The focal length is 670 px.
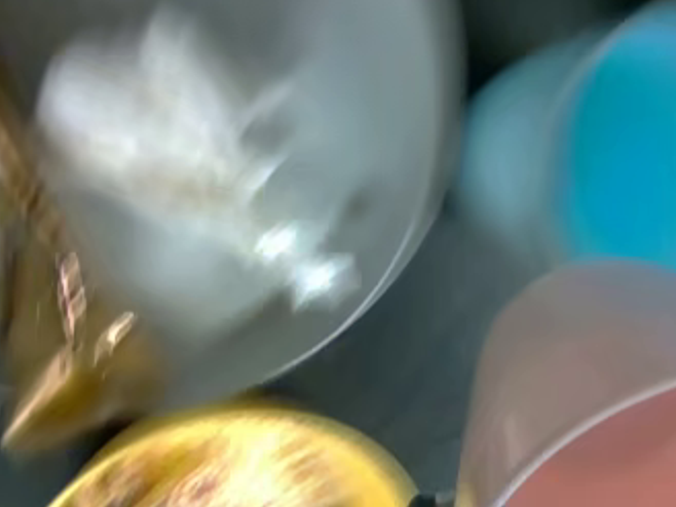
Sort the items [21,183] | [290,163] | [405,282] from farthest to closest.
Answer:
[405,282] > [290,163] > [21,183]

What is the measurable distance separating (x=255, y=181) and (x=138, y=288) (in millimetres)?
50

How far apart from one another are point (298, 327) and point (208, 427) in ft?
0.14

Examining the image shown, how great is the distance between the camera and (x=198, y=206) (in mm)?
220

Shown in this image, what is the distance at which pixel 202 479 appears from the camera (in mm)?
223

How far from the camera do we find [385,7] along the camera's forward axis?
0.22 metres

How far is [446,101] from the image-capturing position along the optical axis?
0.24 m

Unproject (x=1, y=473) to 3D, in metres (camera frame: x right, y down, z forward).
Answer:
(-0.104, 0.070, 0.227)

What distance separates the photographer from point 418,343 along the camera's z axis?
10.05 inches

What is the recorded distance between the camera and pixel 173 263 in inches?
8.88

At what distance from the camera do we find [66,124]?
0.18m

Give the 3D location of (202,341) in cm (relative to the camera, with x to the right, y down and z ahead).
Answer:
(-4.3, 2.9, 22.9)

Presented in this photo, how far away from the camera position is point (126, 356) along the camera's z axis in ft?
0.69

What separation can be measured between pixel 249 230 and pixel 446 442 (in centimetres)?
11.7

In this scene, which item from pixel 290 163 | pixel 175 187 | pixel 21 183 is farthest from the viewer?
pixel 290 163

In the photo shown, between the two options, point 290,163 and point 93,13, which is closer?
point 93,13

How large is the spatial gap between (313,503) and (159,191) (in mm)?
122

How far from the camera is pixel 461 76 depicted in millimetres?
240

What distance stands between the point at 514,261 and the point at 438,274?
0.03 metres

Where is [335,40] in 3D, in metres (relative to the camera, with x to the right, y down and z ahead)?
(0.000, -0.069, 0.224)

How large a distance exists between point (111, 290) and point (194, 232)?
3.0cm

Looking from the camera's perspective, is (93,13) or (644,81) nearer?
(644,81)

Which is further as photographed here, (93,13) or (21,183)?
(93,13)
